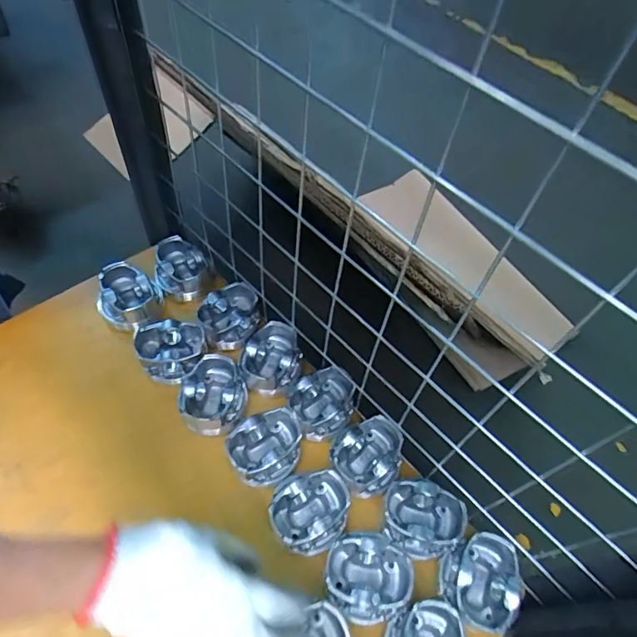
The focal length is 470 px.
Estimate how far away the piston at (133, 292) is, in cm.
61.9
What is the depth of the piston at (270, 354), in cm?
58.1
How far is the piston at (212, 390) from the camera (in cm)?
55.7
